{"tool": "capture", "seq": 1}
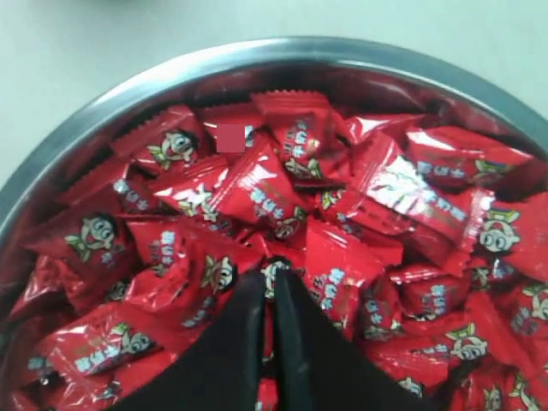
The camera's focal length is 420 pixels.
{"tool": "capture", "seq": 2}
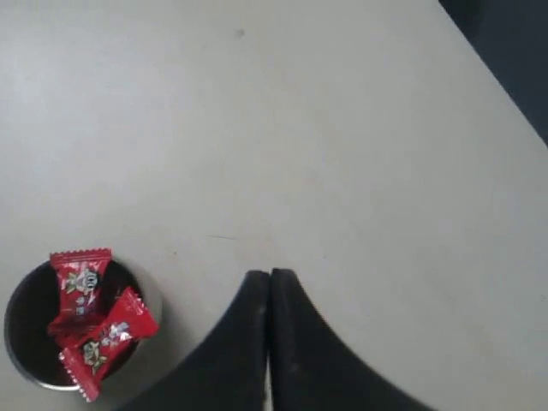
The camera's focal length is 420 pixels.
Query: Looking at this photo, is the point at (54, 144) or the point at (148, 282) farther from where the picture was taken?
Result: point at (54, 144)
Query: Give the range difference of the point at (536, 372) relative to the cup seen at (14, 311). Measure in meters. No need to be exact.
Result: 0.11
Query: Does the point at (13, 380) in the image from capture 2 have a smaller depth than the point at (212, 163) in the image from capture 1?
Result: no
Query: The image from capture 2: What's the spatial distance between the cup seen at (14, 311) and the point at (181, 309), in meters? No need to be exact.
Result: 0.11
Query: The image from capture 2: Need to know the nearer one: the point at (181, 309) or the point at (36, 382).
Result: point at (36, 382)
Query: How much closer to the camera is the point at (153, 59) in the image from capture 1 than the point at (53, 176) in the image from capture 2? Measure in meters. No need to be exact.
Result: 0.14
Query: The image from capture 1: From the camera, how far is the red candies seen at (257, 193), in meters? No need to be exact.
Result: 0.15
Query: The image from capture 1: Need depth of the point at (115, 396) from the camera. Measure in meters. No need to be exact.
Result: 0.06
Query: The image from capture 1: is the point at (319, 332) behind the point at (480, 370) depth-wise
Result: no
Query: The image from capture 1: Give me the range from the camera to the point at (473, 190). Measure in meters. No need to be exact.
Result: 0.14
